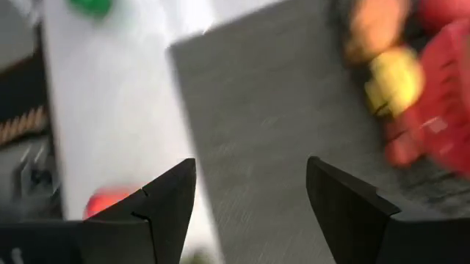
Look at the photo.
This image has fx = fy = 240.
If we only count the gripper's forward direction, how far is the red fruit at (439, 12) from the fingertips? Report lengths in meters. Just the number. 0.185
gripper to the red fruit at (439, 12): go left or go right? right
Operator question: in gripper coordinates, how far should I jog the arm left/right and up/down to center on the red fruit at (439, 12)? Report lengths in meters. right by 0.213 / up by 0.085
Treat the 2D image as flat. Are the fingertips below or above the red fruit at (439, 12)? below
